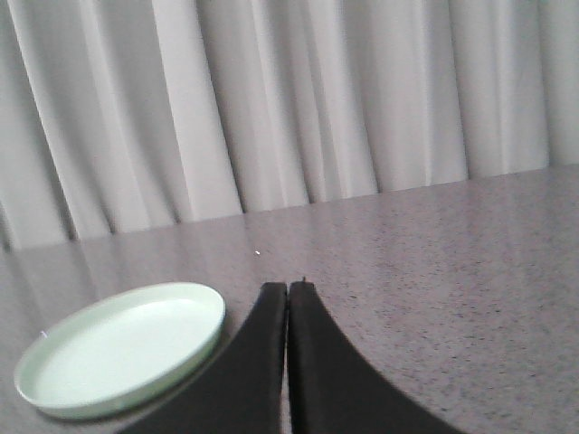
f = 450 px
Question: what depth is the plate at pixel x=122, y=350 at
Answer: The camera is 40.9 cm from the plate at pixel x=122, y=350.

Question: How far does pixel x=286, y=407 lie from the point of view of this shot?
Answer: Estimated at 10.5 cm.

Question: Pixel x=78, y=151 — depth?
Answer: About 79.1 cm from the camera.

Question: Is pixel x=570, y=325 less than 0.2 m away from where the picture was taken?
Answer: No.

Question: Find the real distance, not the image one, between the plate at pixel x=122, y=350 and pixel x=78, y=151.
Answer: Around 49.4 cm, point to point.

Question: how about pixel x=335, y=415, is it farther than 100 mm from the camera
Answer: No.

